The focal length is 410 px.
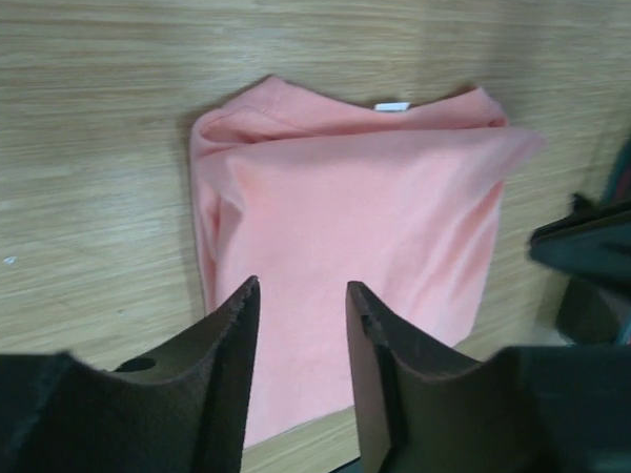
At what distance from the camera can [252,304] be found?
0.125 metres

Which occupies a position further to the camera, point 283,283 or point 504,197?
point 504,197

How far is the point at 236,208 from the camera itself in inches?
8.36

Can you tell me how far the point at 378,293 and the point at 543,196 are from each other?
0.701ft

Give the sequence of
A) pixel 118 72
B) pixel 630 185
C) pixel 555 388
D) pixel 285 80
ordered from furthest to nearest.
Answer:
pixel 630 185
pixel 285 80
pixel 118 72
pixel 555 388

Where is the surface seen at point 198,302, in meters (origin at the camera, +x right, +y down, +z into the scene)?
(-0.070, 0.039, 0.247)

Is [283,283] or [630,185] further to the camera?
[630,185]

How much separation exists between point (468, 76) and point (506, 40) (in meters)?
0.037

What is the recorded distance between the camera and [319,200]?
232 millimetres

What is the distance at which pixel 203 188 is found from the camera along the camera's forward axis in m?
0.209

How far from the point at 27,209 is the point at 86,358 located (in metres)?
0.093

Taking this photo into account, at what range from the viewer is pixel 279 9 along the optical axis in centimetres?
19.4

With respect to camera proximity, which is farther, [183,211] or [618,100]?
[618,100]

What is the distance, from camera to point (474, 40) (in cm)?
26.1

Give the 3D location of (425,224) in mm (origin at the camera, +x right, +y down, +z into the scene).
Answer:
(75, -8, 282)

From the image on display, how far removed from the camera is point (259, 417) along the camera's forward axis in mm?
287

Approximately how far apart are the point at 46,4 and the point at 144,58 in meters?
0.037

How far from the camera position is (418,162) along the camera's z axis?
251mm

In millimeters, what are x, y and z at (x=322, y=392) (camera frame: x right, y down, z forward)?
(5, 112, 295)

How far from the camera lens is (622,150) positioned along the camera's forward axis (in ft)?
1.390

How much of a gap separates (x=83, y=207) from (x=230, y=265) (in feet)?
0.252

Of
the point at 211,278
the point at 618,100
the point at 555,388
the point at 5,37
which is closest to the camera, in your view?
the point at 555,388

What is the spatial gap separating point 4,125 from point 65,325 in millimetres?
104
